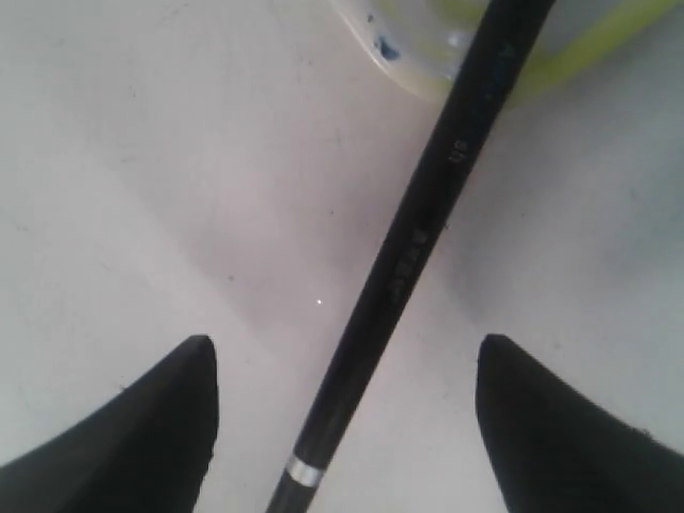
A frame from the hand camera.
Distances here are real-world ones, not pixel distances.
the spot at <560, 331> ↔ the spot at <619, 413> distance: 3 cm
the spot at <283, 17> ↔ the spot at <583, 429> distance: 11 cm
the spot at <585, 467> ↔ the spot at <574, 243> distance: 7 cm
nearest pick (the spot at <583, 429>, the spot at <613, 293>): the spot at <583, 429>
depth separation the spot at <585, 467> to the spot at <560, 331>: 7 cm
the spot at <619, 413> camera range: 14 cm
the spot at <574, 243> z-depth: 13 cm
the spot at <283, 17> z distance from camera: 13 cm
